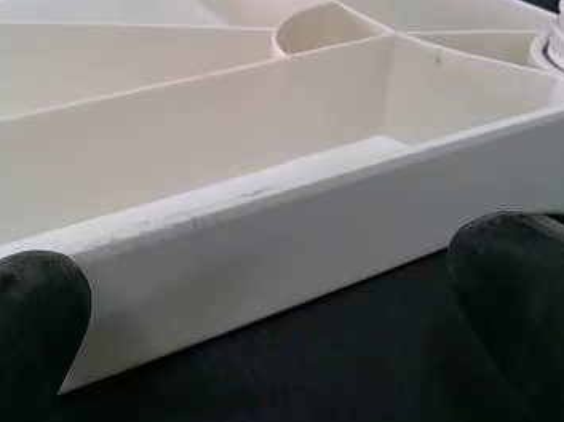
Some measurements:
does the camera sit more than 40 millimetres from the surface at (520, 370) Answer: Yep.
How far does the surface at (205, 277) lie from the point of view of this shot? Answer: 113 millimetres.
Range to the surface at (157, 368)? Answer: 124 millimetres.
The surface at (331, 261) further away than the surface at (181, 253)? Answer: Yep.
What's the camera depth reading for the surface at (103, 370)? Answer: 116 millimetres.
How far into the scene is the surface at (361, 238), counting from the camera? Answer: 129 millimetres.
